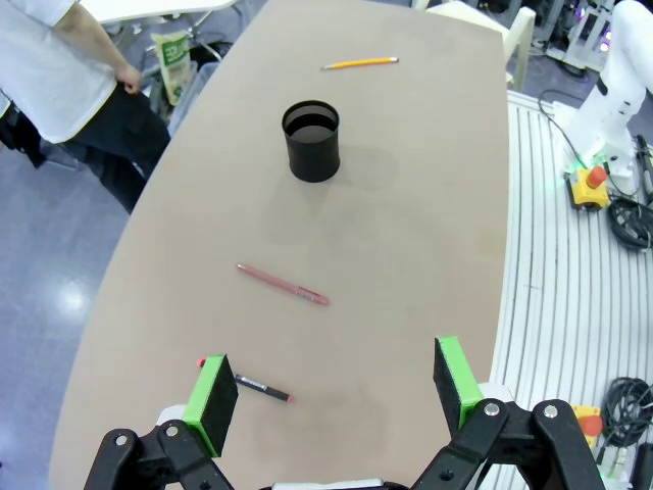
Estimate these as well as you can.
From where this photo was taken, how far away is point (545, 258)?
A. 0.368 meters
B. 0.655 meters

B

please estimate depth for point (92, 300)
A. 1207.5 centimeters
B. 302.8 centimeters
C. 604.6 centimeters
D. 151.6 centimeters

D

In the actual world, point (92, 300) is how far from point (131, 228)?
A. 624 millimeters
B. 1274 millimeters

B

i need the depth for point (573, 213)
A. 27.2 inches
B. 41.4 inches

A

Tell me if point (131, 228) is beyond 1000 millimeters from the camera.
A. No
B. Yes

A

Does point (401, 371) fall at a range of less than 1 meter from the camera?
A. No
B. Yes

B

